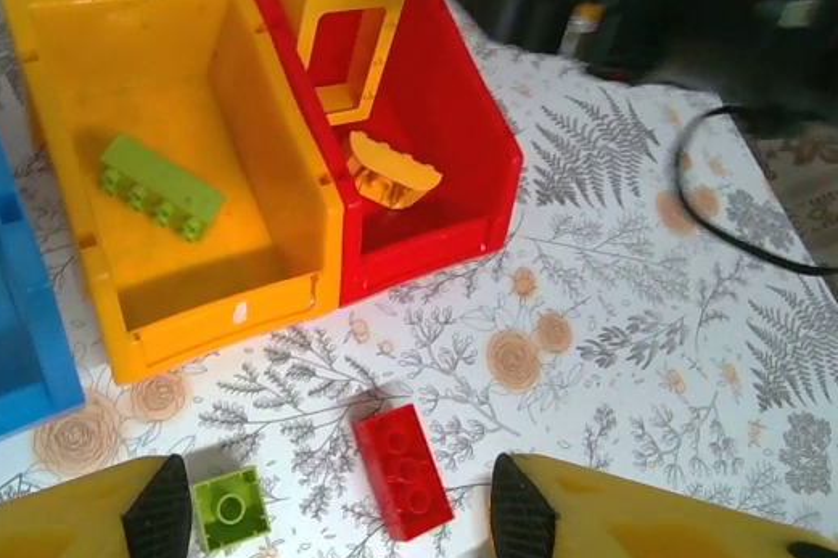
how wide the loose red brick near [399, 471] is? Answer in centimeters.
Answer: Around 3.6 centimeters, I'd say.
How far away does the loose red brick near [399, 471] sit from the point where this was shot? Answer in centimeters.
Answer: Estimated at 32.9 centimeters.
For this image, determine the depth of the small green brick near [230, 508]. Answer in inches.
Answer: About 11.7 inches.
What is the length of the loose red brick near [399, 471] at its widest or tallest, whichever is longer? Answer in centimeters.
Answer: I'd guess 6.5 centimeters.
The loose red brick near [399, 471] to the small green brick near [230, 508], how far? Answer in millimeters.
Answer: It comes to 90 millimeters.
